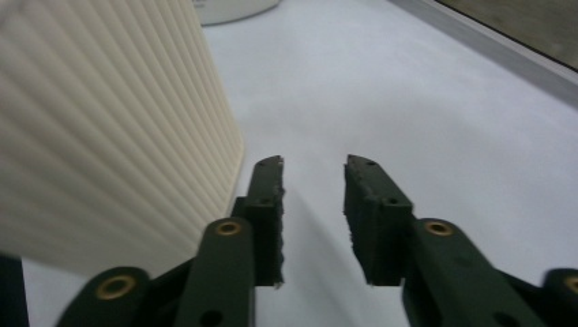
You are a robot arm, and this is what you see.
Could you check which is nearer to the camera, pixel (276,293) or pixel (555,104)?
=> Pixel (276,293).
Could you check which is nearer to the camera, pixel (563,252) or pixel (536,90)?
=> Pixel (563,252).
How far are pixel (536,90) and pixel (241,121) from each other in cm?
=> 17.2 cm.
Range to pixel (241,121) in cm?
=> 17.9 cm.
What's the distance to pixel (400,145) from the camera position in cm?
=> 15.9 cm.
